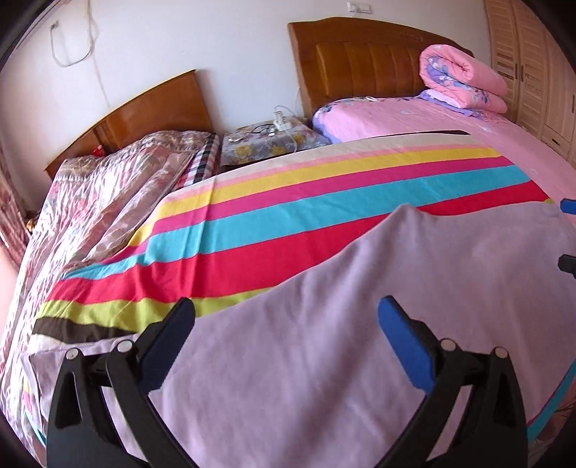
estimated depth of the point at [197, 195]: 0.367 m.
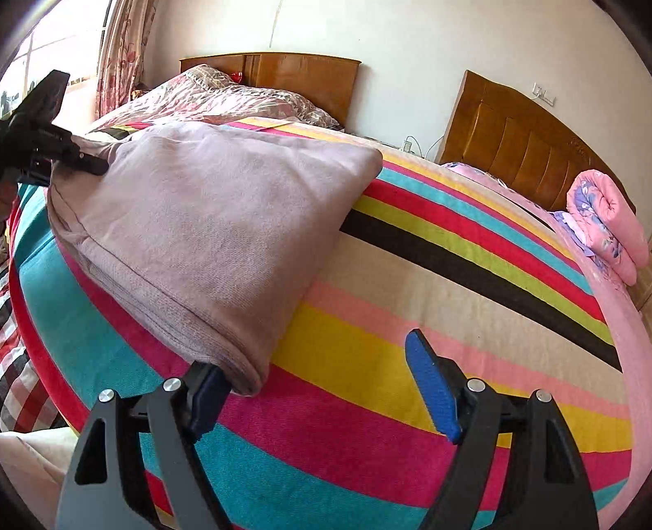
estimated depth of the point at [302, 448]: 0.093 m.
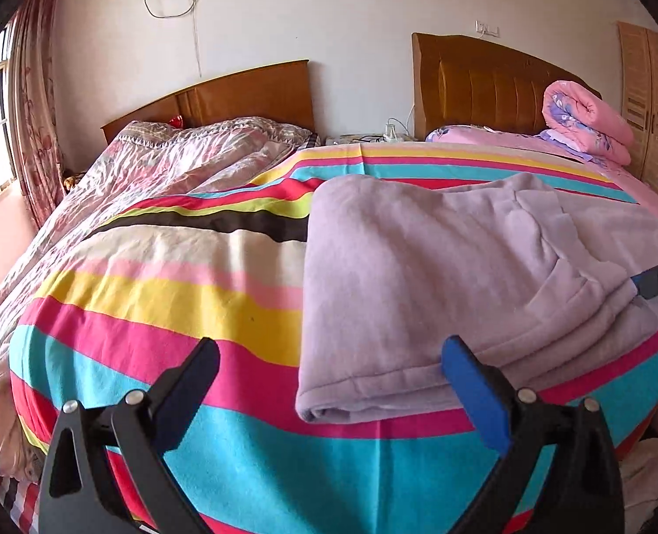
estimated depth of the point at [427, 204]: 0.214 m.
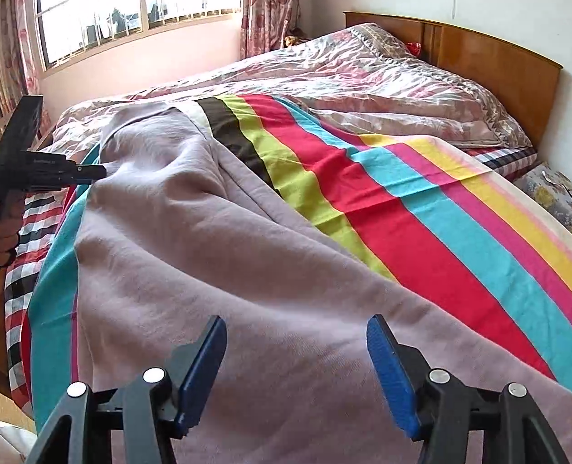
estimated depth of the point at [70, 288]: 0.205 m.
